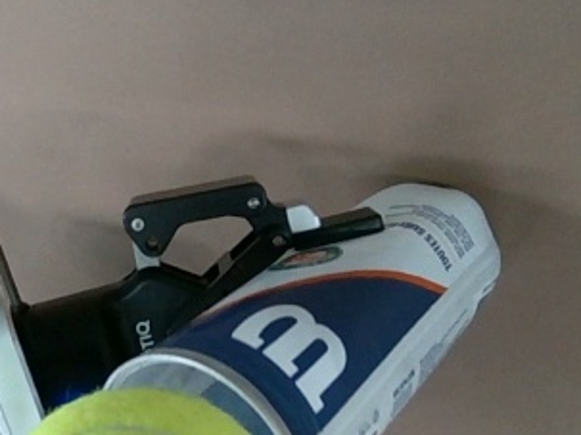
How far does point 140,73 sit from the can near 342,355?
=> 267 mm
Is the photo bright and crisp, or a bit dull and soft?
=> It's a bit dull and soft, with muted lighting and faint shadows.
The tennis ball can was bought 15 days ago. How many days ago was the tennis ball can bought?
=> It was bought 15 days ago.
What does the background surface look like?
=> It's a plain, smooth, brownish-grey surface with some soft shadows.
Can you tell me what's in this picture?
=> A black gripper is beside a white and navy tennis ball can lying on a plain brownish surface, with a fuzzy yellow-green ball at the bottom edge.
